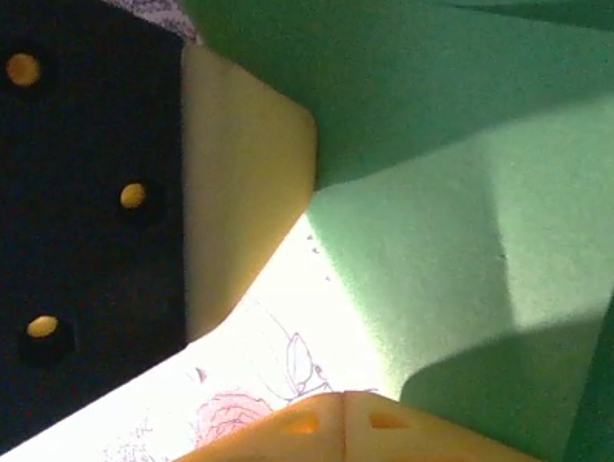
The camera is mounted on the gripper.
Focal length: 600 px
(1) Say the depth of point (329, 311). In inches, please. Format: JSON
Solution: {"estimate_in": 4.4}
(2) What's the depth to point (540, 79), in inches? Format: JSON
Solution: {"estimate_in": 2.8}
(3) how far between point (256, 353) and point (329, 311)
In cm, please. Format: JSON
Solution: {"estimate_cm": 2.3}
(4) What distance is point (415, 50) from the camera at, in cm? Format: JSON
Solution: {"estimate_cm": 8.3}
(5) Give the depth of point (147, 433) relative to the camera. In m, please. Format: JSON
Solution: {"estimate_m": 0.160}
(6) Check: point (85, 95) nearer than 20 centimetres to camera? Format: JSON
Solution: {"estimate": true}
